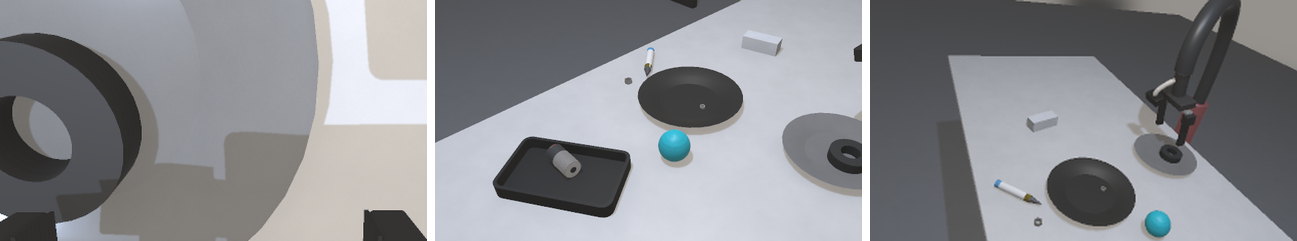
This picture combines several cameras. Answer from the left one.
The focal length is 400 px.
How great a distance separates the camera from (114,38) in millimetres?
153

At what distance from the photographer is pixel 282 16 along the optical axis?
0.419ft

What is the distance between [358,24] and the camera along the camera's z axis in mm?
139

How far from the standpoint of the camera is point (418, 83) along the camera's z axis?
14.2 centimetres

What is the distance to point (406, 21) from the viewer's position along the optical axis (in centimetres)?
13.6

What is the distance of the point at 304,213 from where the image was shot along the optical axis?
0.168 meters
